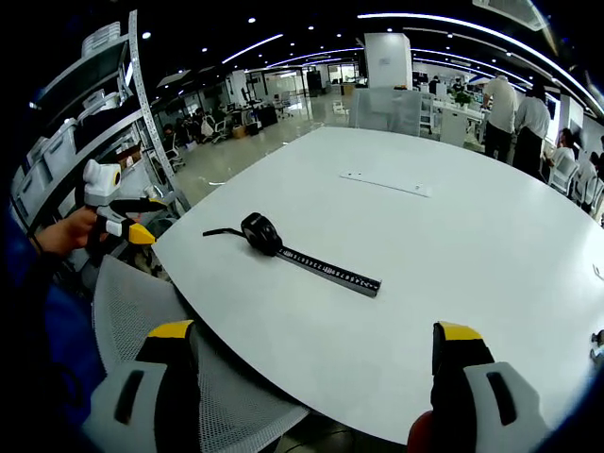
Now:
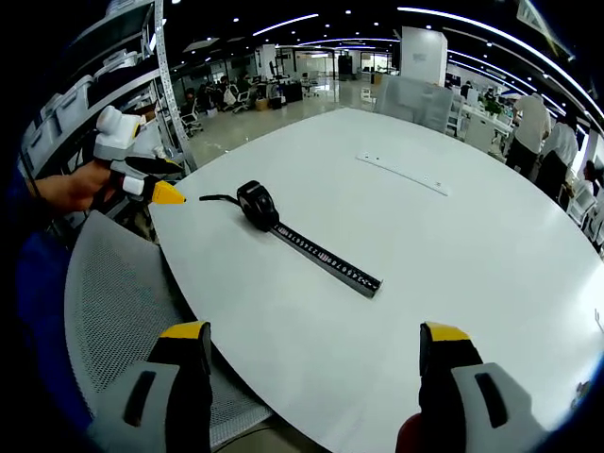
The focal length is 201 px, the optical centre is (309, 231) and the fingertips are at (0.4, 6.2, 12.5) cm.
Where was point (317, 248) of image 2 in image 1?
[321, 264]
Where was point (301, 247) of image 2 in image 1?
[306, 265]
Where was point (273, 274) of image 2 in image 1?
[285, 291]
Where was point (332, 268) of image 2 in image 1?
[337, 278]
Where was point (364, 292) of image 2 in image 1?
[367, 293]
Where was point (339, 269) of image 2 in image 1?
[343, 278]
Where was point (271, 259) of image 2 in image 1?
[279, 279]
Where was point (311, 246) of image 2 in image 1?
[316, 263]
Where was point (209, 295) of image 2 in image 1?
[230, 319]
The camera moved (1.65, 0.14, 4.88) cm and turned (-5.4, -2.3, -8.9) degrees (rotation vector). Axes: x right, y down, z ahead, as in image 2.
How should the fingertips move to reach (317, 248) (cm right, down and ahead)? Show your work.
Same point in image 1: (321, 264)
Lens distortion: small
Without the rotation = (321, 264) rotated by (5.4, 2.3, 8.9) degrees = (325, 247)
Shift in x = 325 - 317 = 8 px, too small to triangulate
Depth ≈ 33.7 cm
Right of the camera = (x - centre x) × depth / focal length = (317 - 309) × 33.7 / 201 = 1.3 cm
Down from the camera = (y - centre y) × depth / focal length = (248 - 231) × 33.7 / 201 = 2.9 cm
From the fingertips = (right, down, depth) - fingertips = (1.3, 2.9, 33.7) - (0.4, 6.2, 12.5) = (0.9, -3.3, 21.2) cm
Would closing now pinch that exact spot? no
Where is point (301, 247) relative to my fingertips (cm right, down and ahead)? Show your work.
Same point in image 1: (306, 265)
Lens distortion: small
Without the rotation = (306, 265) rotated by (5.4, 2.3, 8.9) degrees = (310, 246)
Shift in x = 310 - 301 = 9 px, too small to triangulate
Depth ≈ 34.5 cm
Right of the camera = (x - centre x) × depth / focal length = (301 - 309) × 34.5 / 201 = -1.4 cm
Down from the camera = (y - centre y) × depth / focal length = (247 - 231) × 34.5 / 201 = 2.7 cm
From the fingertips = (right, down, depth) - fingertips = (-1.4, 2.7, 34.5) - (0.4, 6.2, 12.5) = (-1.8, -3.5, 22.0) cm
Would closing now pinch that exact spot? no
